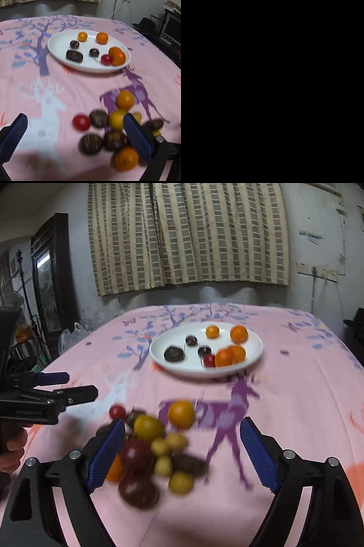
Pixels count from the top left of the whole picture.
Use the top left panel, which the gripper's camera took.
How far does the small red tomato-like fruit at (81, 123) lie from the point of view of this shot, in centimetres? Roughly is fine. Tell me briefly.
Close to 17 centimetres.
How wide must the gripper open to fit around the small red tomato-like fruit at (81, 123), in centimetres? Roughly is fine. Tell me briefly.
3 centimetres wide.
